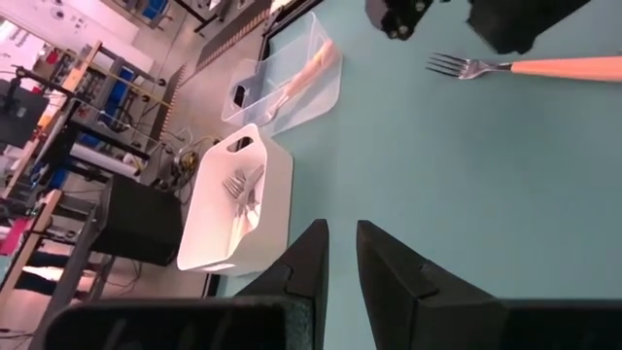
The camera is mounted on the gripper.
Q1. Work out how much farther the spot at (217, 52) lies from the camera than the white tray at (238, 198) does. (in cm) No need to be exact. Leave out the unit.
A1. 311

Q2. What depth would a depth sensor at the camera report for the spot at (600, 117)? (in cm) No need to be exact. Leave out the unit.
A2. 24

Q3. How far would I have to move to get from the spot at (382, 96) to the white tray at (238, 198) in a straight line? (in cm) No need to be exact. Leave out the unit.
A3. 28

Q4. how far away is the spot at (322, 87) from the spot at (600, 117)
(in cm) No need to be exact. Leave out the unit.
A4. 35

Q5. How far into the scene is the spot at (322, 87), counting from the camera? (in cm) No need to be exact. Leave out the unit.
A5. 50

Q6. What depth does the camera see the spot at (301, 283) at? (in cm) No need to be exact. Leave out the unit.
A6. 6

